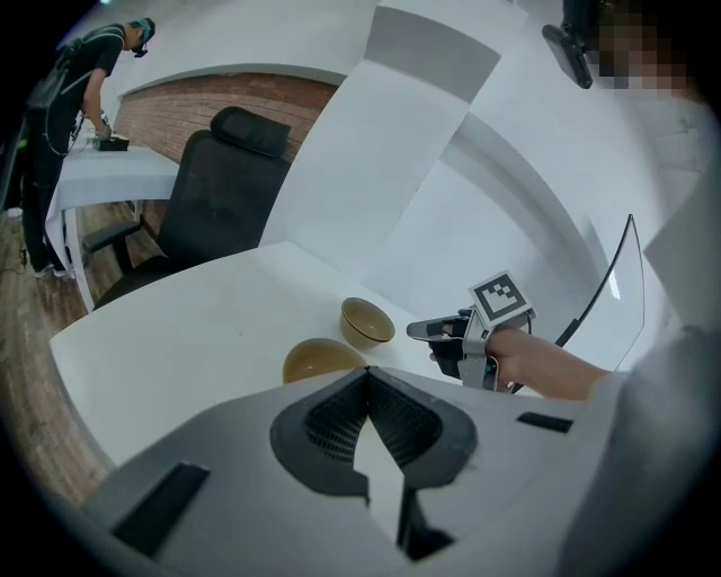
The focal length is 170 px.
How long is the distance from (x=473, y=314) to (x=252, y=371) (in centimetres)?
28.7

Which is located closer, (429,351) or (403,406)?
(403,406)

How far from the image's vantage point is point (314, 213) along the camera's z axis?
1.732 feet

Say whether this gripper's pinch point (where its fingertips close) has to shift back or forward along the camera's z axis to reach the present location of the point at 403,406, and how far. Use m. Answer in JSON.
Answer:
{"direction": "back", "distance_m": 0.043}

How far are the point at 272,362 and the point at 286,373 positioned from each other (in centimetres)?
6.3

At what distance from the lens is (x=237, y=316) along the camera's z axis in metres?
0.219

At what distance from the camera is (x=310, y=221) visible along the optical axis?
0.538 meters

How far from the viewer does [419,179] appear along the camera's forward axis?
0.448m

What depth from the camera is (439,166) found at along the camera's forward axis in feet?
1.857

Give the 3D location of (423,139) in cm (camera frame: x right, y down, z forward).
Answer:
(18.4, -44.6, 40.4)

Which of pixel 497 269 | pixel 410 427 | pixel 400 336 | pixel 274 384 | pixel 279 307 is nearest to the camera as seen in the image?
pixel 410 427

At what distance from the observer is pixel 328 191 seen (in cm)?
49.9

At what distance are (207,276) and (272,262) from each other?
0.553 ft

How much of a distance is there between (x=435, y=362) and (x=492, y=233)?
1.992ft

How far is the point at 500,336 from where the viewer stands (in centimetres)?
17.8

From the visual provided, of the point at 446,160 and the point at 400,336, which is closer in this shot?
the point at 400,336

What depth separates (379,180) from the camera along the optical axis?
467 millimetres

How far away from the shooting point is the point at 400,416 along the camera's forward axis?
0.069 m

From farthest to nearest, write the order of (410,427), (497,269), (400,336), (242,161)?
(497,269)
(242,161)
(400,336)
(410,427)

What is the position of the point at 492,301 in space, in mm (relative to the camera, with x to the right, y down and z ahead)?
(168, 20, 187)

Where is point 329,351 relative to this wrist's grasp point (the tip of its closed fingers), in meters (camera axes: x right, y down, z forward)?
(-0.052, 0.034, 0.108)

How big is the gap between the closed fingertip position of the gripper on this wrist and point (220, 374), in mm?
176

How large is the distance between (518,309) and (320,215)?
1.819 feet

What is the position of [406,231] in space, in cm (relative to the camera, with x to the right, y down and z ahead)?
(18.2, -22.7, 67.4)

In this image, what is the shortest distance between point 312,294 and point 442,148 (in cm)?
56.6

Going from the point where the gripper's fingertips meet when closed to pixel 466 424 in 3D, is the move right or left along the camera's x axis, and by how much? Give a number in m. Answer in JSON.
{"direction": "right", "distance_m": 0.027}

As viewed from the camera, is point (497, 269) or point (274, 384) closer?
point (274, 384)
